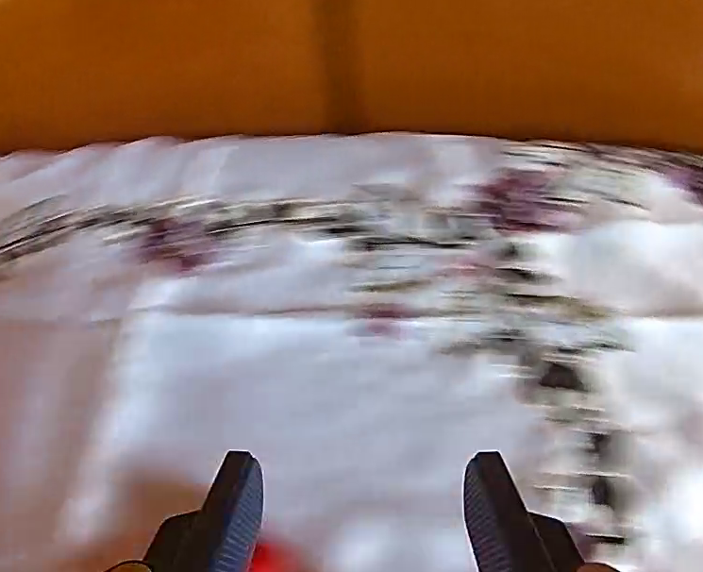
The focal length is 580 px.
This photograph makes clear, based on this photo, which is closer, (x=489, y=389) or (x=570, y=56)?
(x=489, y=389)

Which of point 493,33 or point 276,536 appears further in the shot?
point 493,33

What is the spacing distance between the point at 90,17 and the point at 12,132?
161 mm

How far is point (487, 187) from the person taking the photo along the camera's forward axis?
364 mm

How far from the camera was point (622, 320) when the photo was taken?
0.28 meters

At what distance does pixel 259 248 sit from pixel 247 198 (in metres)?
0.05

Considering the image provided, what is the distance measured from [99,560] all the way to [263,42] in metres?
0.38

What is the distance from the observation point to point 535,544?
0.272ft

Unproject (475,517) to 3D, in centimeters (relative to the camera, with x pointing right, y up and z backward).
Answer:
(2.4, -4.5, -10.4)

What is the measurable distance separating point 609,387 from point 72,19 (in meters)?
0.48

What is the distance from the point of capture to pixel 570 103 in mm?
433

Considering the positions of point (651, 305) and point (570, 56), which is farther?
point (570, 56)

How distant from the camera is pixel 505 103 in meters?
0.44

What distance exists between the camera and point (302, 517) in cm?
22.3

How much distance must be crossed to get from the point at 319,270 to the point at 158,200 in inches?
5.41

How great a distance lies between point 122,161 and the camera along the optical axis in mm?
423

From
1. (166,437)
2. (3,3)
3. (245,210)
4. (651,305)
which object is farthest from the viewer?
(3,3)

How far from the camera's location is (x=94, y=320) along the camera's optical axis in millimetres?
303

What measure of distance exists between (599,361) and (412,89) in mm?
273

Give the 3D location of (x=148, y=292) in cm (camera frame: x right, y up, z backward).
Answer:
(-11.5, -0.3, -31.6)

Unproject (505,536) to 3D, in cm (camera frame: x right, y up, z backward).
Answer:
(2.5, -4.1, -8.6)

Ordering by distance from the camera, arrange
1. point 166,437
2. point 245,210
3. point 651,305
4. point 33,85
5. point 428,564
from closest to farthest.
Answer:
point 428,564
point 166,437
point 651,305
point 245,210
point 33,85

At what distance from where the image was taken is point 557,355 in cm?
27.1
